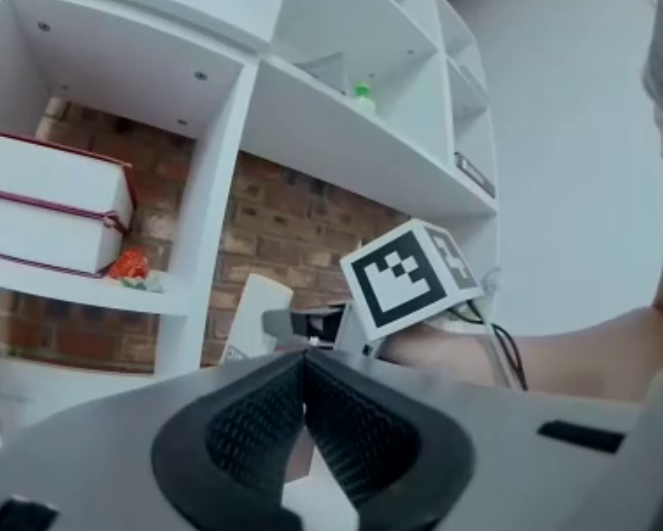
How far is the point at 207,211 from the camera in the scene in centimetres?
20.1

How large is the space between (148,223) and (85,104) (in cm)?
23.3

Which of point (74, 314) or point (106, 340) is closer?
point (74, 314)

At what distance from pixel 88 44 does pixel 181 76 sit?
0.112 metres

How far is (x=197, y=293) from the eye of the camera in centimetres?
20.1

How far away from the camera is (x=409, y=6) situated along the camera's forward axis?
0.538 meters

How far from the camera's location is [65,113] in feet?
0.927

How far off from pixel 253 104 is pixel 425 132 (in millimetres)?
378

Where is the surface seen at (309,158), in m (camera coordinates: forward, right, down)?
(0.470, -0.039, -0.202)

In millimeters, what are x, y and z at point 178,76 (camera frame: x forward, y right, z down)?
(218, -169, -209)

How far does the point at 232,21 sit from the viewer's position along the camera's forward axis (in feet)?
0.569

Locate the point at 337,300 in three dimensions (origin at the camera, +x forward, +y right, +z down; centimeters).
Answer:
(71.6, 1.7, 9.5)

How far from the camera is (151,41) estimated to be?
0.530 feet

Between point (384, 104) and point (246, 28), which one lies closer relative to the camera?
point (246, 28)

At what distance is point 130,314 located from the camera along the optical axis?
0.403 m

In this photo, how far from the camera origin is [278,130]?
372mm

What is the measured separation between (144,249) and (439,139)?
24.17 inches

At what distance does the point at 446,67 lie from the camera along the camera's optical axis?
19.37 inches

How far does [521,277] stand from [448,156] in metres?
0.422

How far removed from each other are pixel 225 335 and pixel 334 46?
71.5 cm

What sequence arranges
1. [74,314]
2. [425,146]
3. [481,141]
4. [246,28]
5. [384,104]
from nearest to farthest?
1. [246,28]
2. [74,314]
3. [425,146]
4. [384,104]
5. [481,141]

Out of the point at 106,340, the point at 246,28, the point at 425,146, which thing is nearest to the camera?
the point at 246,28

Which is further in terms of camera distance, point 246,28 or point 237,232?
point 237,232
